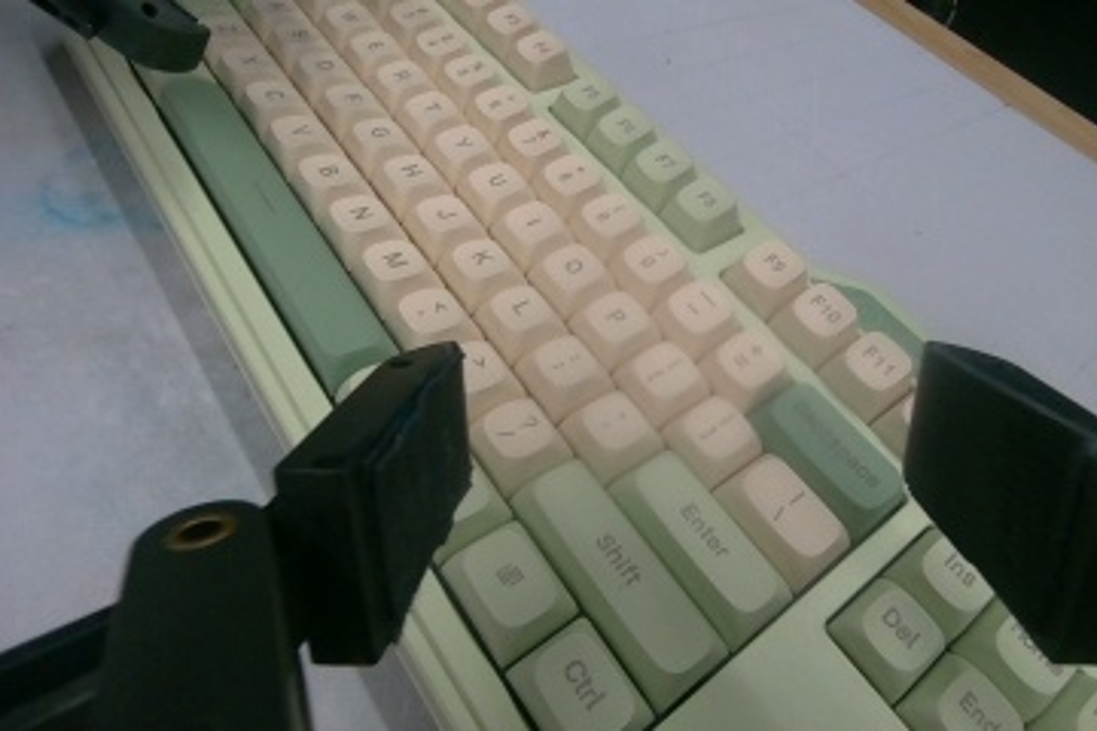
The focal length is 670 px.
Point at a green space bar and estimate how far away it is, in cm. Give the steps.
Location: (333, 327)
Edges: (238, 239), (297, 202)
Apparent size = √((297 − 238)² + (239 − 202)²) = 70 px
Physical size ≈ 1.7 cm
Depth = focal length × physical size / apparent size = 670 × 1.7 / 70 = 16.3 cm
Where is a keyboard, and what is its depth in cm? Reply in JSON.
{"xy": [418, 190], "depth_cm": 18.0}
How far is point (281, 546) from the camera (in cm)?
6.6
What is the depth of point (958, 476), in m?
0.090
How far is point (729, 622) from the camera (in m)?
0.128
